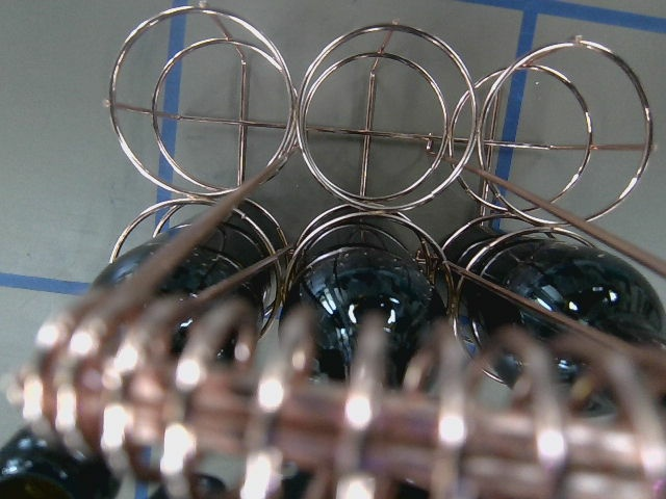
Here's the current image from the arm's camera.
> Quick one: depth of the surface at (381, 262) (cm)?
20.2 centimeters
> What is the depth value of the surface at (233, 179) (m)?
0.346 meters
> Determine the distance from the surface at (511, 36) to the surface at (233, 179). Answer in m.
0.217 meters
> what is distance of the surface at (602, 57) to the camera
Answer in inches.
13.2 inches
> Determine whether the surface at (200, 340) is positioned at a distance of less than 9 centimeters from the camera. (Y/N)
N
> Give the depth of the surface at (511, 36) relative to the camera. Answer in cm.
33.2 centimeters
